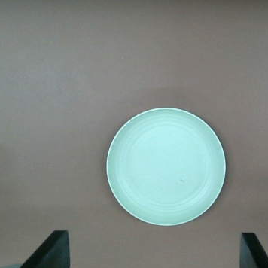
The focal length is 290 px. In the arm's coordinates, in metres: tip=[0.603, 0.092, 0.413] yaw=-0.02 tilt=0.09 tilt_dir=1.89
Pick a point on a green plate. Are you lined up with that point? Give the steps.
Green plate: at (165, 165)
Where the gripper would land: (175, 157)
Offset right in the picture ≈ -0.020 m
Offset up in the picture ≈ -0.015 m
Picture right, in the arm's axes = (cos(yaw), sin(yaw)) = (cos(-0.02), sin(-0.02)) = (1.000, -0.020)
Picture up, in the arm's axes = (-sin(yaw), cos(yaw)) = (0.020, 1.000)
Move = offset right × picture right + offset up × picture up = -0.020 × (1.000, -0.020) + (-0.015) × (0.020, 1.000) = (-0.020, -0.015) m
New position = tip + move = (0.603, 0.092) + (-0.020, -0.015) = (0.583, 0.077) m
Distance to move = √((-0.020)² + (-0.015)²) = 0.025 m
Lined up (within 0.02 m)? 0.025 ≥ 0.02, so no
